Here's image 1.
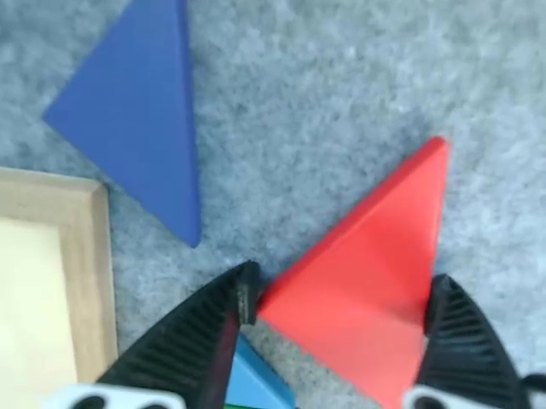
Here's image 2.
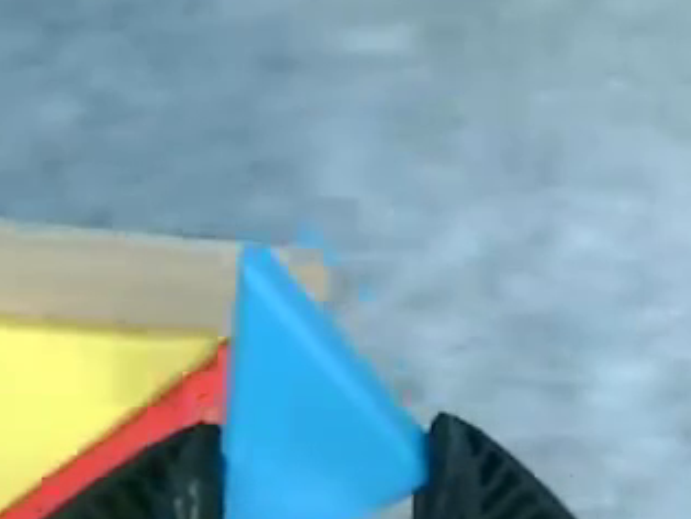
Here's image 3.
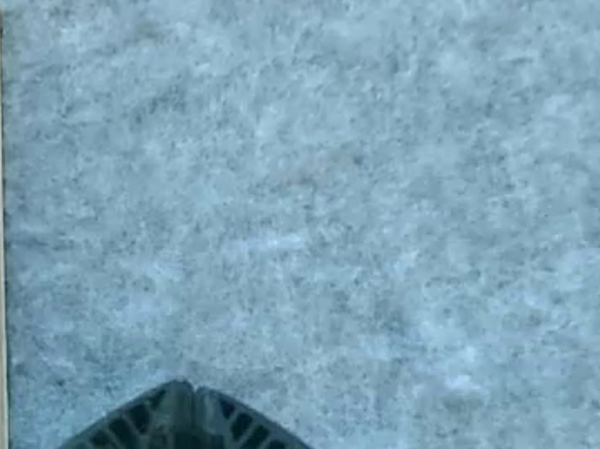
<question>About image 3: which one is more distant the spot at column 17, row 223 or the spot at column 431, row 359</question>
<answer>The spot at column 17, row 223.</answer>
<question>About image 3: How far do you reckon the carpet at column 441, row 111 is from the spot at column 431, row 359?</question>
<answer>0.050 m.</answer>
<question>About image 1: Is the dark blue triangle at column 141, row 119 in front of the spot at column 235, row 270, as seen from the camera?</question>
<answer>Yes.</answer>
